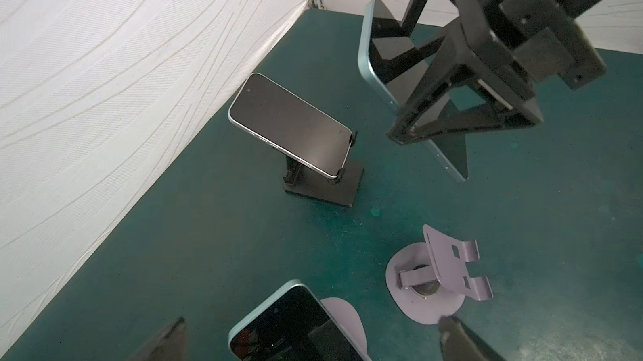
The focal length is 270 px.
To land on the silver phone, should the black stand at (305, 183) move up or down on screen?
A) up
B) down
A

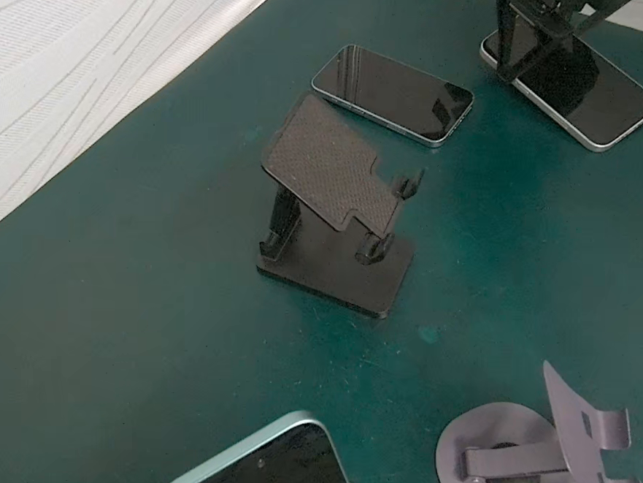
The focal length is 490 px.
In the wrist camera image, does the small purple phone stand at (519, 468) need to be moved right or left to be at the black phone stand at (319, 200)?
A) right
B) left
B

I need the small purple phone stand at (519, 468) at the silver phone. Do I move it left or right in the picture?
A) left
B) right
A

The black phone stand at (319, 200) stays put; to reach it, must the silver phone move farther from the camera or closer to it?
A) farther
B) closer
B

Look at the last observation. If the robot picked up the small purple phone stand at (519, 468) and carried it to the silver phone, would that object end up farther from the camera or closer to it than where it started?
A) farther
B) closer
A

